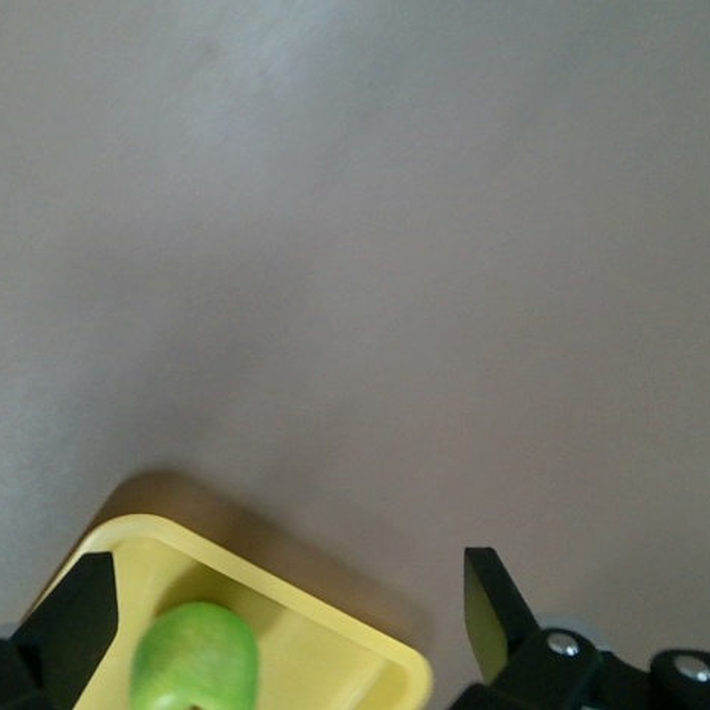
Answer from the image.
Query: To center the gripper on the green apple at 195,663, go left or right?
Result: left
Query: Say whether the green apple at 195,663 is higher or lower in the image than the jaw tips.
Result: lower
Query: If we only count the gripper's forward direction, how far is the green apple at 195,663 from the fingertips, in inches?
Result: 6.3
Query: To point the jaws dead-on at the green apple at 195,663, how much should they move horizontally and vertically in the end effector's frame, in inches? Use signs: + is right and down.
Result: [-2.6, 5.7]
